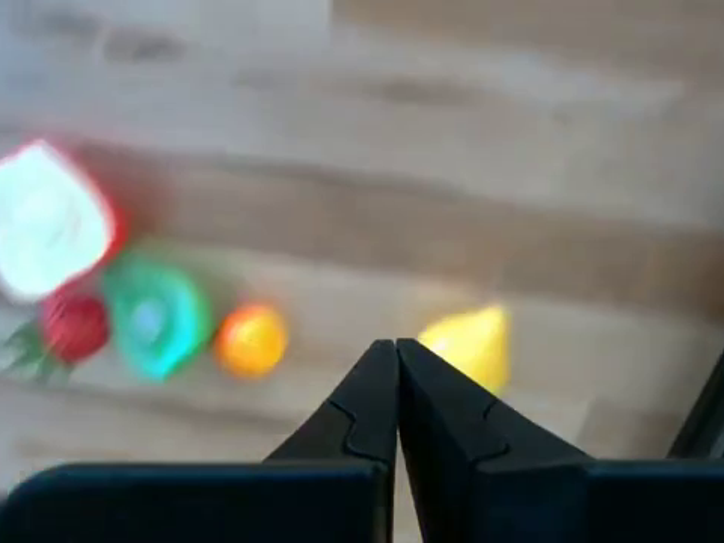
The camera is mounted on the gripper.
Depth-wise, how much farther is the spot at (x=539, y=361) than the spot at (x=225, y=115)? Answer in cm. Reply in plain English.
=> Along the optical axis, the spot at (x=539, y=361) lies beyond the spot at (x=225, y=115) by 4.2 cm.
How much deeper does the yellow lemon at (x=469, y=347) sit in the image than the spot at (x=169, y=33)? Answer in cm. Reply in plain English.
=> The depth gap between the spot at (x=169, y=33) and the farther yellow lemon at (x=469, y=347) is 2.9 cm.
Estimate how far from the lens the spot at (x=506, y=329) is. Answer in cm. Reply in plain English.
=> The distance between the camera and the spot at (x=506, y=329) comes out to 22.6 cm.
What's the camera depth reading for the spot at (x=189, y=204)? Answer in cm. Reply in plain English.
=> From the lens, the spot at (x=189, y=204) is about 21.0 cm away.
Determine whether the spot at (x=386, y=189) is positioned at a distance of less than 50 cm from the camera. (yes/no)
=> Yes.
